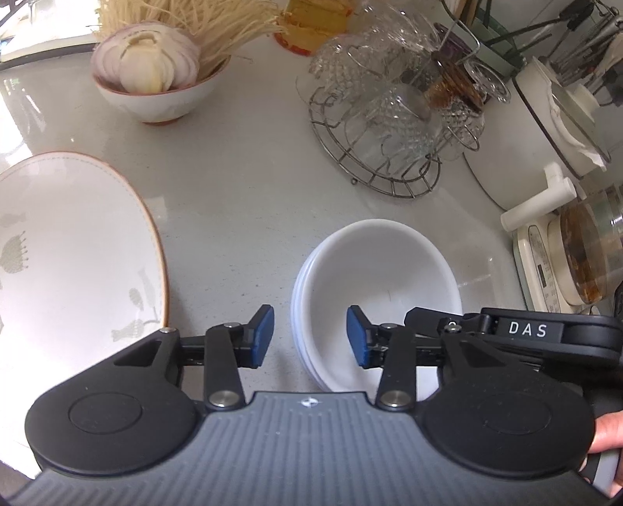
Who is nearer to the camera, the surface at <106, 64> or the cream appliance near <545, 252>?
The surface at <106, 64>.

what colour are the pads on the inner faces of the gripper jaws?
Blue

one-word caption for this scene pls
Kitchen

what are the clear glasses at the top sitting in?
The clear glasses are in a round metal wire rack.

